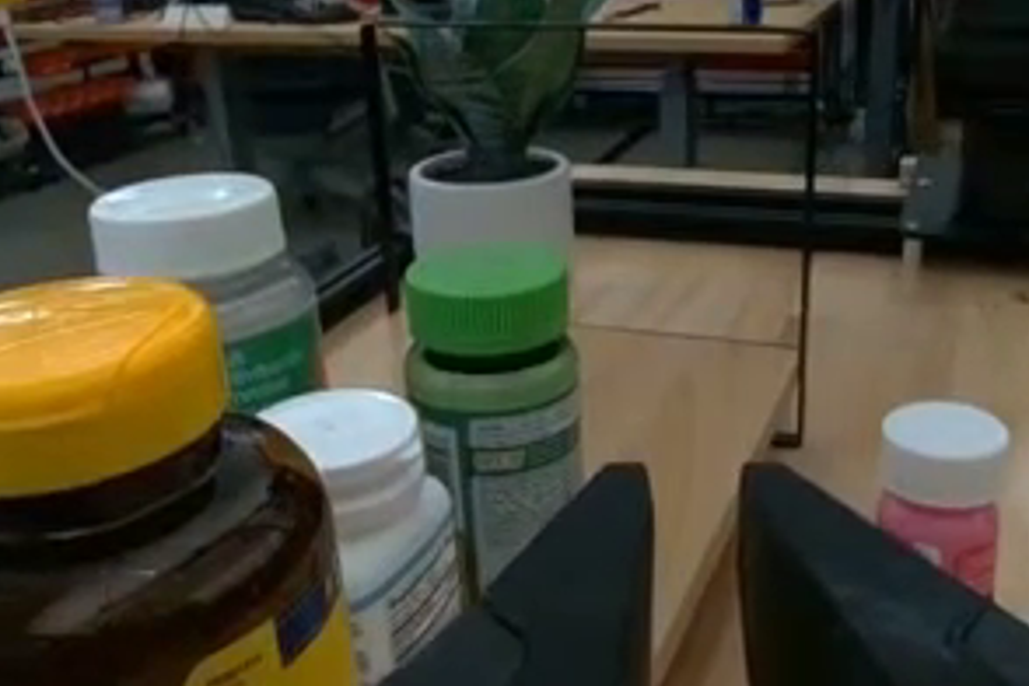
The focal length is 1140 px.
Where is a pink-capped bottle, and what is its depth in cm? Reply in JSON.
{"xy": [939, 491], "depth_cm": 34.4}
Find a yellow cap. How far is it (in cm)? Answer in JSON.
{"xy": [57, 400], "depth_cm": 15.0}
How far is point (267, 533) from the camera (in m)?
0.175
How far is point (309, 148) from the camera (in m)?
3.471
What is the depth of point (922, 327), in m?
0.630
